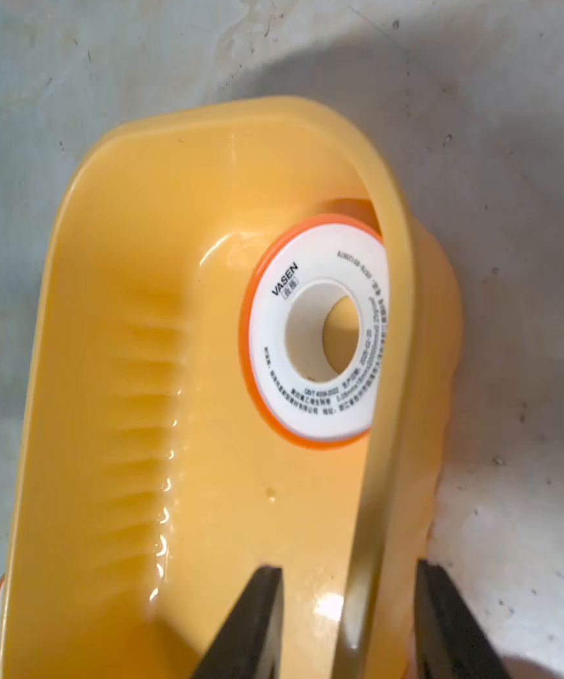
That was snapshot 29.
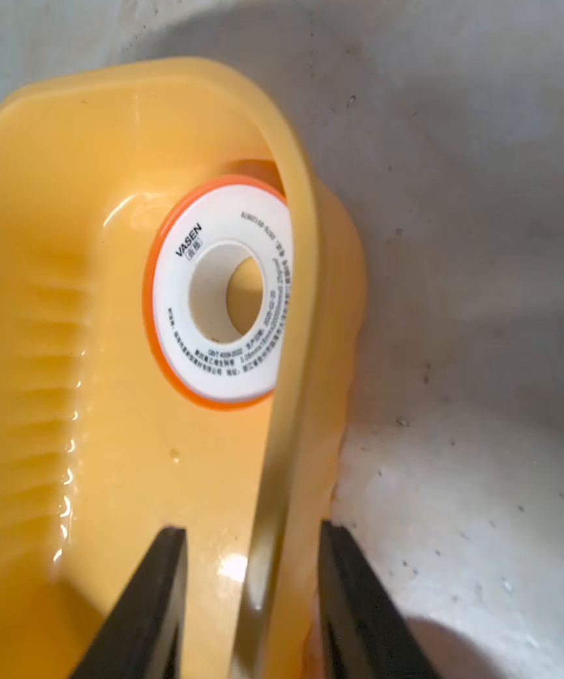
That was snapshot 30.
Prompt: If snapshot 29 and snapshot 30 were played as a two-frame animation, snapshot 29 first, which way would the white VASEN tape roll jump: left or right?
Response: left

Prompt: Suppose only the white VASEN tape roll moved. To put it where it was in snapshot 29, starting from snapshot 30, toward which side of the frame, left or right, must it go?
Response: right

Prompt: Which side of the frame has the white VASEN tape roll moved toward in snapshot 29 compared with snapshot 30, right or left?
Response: right

